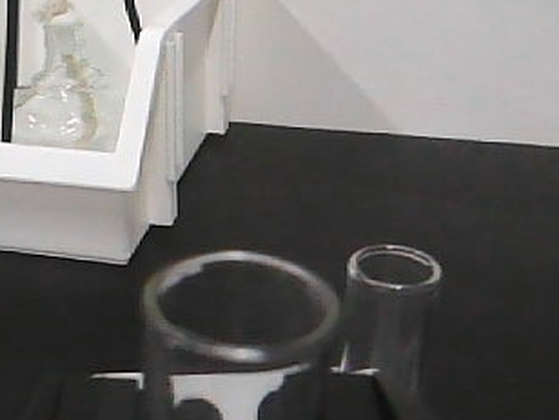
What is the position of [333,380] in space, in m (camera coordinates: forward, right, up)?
(0.104, 0.006, -0.019)

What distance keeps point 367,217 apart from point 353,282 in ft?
0.766

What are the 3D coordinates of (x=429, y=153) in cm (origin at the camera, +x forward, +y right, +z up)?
(58.5, 9.5, 3.6)

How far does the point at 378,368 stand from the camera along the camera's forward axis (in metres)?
0.320

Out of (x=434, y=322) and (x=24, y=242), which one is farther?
(x=24, y=242)

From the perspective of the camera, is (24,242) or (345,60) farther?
(345,60)

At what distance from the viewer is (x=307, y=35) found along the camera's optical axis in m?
0.594

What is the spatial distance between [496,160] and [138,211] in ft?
0.819

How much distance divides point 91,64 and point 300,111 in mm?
168

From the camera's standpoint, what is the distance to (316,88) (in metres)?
0.609

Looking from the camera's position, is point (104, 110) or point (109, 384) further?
point (104, 110)

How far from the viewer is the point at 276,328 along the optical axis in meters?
0.096

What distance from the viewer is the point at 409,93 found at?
23.72 inches

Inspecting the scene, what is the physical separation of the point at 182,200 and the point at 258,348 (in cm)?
41.7

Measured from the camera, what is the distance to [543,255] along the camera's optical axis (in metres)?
0.469

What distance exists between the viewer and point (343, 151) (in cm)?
58.3

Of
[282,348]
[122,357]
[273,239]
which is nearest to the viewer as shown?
[282,348]

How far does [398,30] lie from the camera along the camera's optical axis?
585 millimetres

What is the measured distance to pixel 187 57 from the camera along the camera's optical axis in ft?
1.605

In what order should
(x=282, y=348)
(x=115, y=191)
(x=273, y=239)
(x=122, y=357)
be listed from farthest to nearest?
(x=273, y=239) > (x=115, y=191) > (x=122, y=357) > (x=282, y=348)

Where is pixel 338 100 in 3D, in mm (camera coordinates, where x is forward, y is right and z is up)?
(611, 40, 74)

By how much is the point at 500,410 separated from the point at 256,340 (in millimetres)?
284

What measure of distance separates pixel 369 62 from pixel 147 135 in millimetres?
229
